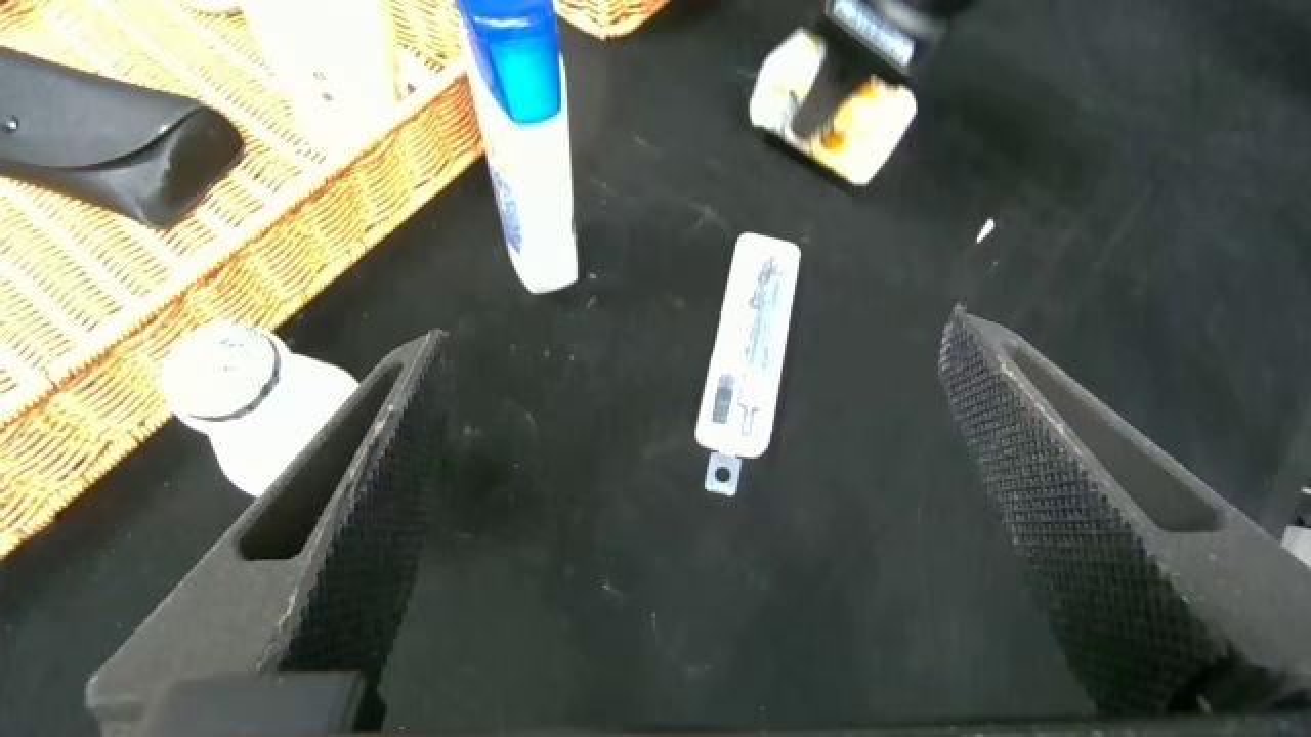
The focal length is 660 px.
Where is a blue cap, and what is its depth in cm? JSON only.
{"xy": [513, 78], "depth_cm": 23.1}
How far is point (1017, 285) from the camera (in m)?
0.38
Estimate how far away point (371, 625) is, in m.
0.09
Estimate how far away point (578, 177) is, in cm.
39.4
